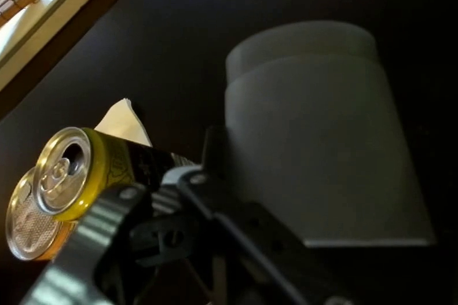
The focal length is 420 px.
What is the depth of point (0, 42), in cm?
108.5
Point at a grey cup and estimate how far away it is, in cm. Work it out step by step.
Location: (317, 131)
Edge pixels: (228, 174), (400, 122)
Span in pixels = √((400 - 228)² + (174 - 122)²) = 180 px
Actual span ≈ 6.1 cm
Depth = focal length × actual span / span in pixels = 420 × 6.1 / 180 = 14.2 cm
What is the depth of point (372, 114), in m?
0.139
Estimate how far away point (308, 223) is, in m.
0.119
